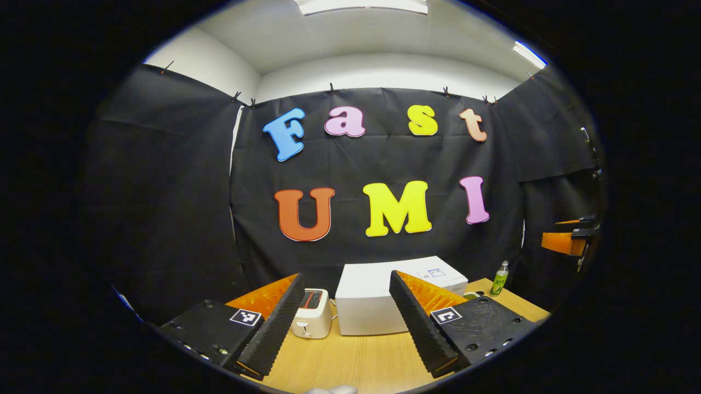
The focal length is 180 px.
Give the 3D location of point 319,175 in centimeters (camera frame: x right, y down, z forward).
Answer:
(-14.9, -13.5, 83.8)

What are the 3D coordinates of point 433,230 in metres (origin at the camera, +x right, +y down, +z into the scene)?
(0.428, 0.177, 0.809)

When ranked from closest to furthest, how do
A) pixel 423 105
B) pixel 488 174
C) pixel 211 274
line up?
pixel 211 274, pixel 488 174, pixel 423 105

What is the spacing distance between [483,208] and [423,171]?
0.441 m

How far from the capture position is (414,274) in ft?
1.607

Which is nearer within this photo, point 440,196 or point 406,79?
point 440,196

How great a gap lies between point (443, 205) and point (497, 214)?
37.5cm

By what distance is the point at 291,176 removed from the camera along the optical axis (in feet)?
2.728

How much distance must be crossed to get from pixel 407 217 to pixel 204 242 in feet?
3.249

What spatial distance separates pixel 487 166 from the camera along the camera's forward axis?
2.542 feet

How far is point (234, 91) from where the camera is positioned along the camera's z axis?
2.559ft

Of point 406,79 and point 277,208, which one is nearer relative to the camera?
point 277,208

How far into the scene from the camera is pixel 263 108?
2.896 ft

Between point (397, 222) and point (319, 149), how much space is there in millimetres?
572

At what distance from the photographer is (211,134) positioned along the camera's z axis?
0.631 meters

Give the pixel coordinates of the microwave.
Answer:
(372, 301)

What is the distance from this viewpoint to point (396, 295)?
0.123m

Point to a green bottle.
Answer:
[499,278]

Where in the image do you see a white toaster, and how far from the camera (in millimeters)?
(312, 320), 381 millimeters

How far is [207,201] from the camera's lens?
0.621 m
